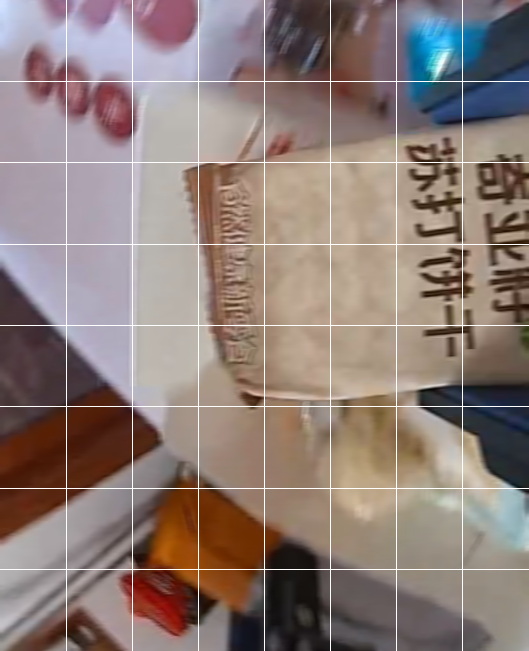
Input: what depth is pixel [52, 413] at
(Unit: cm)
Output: around 119.2 centimetres
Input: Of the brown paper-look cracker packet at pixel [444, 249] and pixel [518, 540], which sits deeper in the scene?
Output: pixel [518, 540]
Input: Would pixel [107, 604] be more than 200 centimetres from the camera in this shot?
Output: no
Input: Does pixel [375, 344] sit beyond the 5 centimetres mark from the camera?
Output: yes
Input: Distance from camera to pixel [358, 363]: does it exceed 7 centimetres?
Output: yes
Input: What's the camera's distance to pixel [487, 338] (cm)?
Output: around 10.8 centimetres
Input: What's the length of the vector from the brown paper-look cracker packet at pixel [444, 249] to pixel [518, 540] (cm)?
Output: around 29.2 centimetres
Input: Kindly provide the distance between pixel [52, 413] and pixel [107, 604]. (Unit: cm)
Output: around 65.1 centimetres
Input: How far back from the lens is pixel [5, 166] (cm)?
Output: around 61.7 centimetres
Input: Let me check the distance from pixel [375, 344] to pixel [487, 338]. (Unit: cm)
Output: around 2.4 centimetres
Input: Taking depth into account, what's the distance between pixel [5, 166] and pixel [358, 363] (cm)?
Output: around 62.7 centimetres
